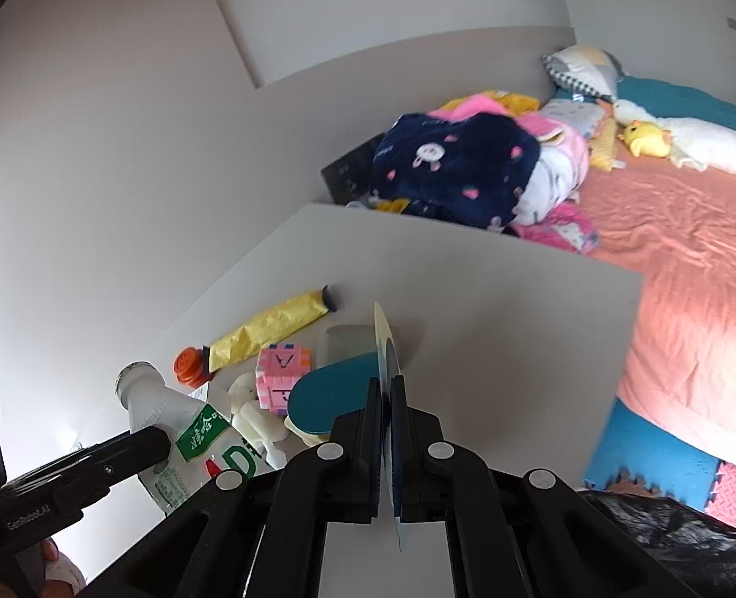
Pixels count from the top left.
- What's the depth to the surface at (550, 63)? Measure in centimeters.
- approx. 104.5 cm
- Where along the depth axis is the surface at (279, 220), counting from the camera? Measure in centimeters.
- approx. 50.2 cm
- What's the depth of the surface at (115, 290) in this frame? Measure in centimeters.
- approx. 34.3 cm
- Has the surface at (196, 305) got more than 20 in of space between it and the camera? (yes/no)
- no
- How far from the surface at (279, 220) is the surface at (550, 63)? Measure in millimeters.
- approx. 1499 mm
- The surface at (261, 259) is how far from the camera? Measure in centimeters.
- approx. 44.6 cm
